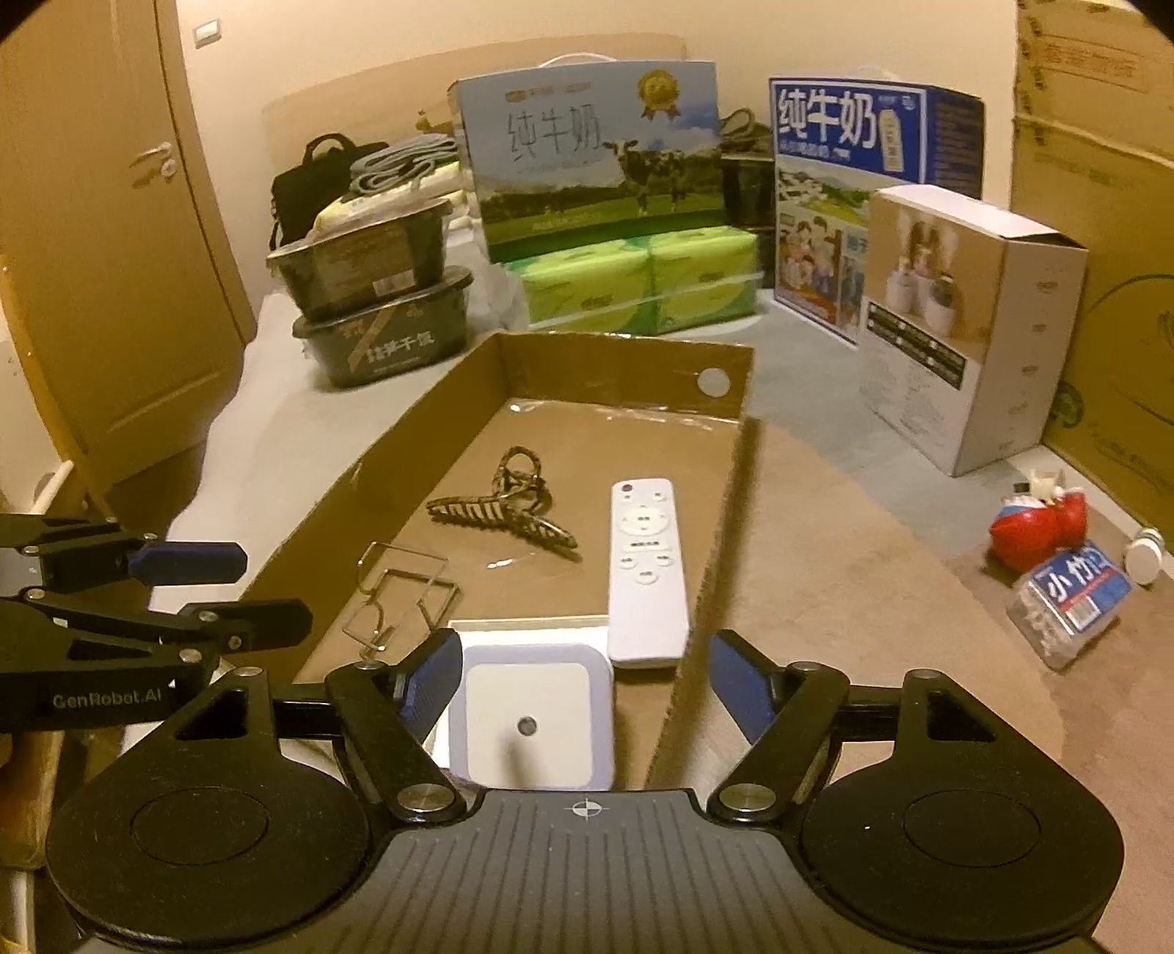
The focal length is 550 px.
Suppose scene points in front of the lens get negative z values. Which object's z is the maximum of the two, the white remote or the white square night light?
The white square night light

If something is placed just right of the white remote in the picture, is it on the side of the white remote that faces the red toy?
Yes

If the white remote and the white square night light were towed in a line straight toward the camera, would the white remote be in front?
No

Which way, left or right in the camera's view, would the red toy move if kicked on the side turned toward the white square night light?
Right

If y increases upward from the bottom of the image, is the y of the white square night light minus the y of the red toy negative or positive?
Negative

